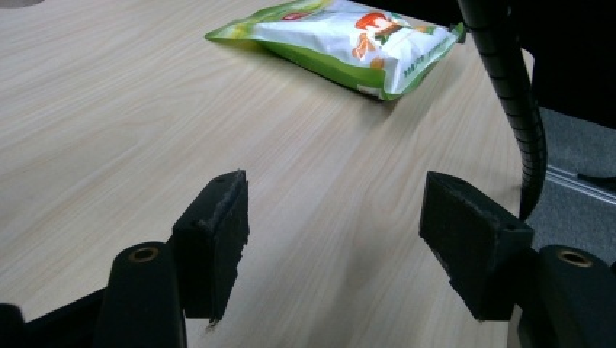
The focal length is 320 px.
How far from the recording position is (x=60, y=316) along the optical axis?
59mm

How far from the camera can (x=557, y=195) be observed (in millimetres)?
1097

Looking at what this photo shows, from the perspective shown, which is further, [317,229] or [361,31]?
[361,31]

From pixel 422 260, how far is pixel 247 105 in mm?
163

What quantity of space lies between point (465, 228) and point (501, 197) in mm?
140

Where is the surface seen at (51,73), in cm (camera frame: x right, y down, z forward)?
(-20.6, -8.1, 25.1)

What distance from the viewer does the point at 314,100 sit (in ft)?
0.820

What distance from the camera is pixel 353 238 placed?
16.7cm

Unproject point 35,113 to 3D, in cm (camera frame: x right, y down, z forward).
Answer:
(-18.9, -4.2, 21.7)

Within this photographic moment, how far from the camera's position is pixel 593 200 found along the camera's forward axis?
42.66 inches

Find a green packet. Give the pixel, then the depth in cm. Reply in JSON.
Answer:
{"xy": [340, 39], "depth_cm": 24.5}

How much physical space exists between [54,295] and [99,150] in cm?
9.4

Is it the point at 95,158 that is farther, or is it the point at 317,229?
the point at 95,158

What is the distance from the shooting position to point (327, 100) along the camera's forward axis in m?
0.251

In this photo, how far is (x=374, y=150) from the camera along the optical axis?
0.216 metres

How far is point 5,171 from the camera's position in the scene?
0.181m

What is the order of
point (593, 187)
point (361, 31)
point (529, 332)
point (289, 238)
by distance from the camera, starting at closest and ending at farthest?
point (529, 332), point (289, 238), point (361, 31), point (593, 187)

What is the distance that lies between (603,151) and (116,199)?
1.700m
